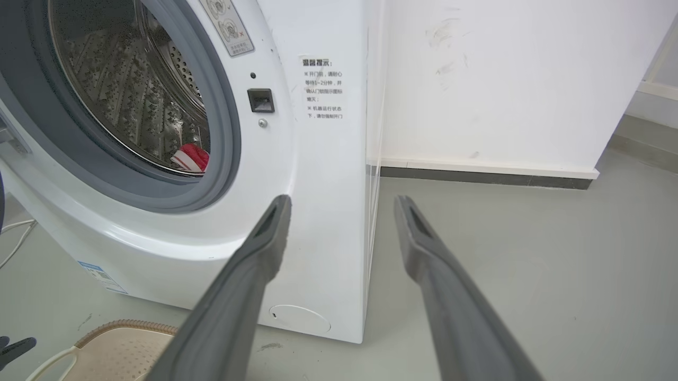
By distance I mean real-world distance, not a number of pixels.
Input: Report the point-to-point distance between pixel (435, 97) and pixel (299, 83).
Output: approximately 65.6 cm
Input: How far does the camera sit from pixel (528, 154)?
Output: approximately 78.8 cm
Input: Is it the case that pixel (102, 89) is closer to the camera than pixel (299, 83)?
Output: no
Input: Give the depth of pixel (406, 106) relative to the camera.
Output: approximately 78.8 cm
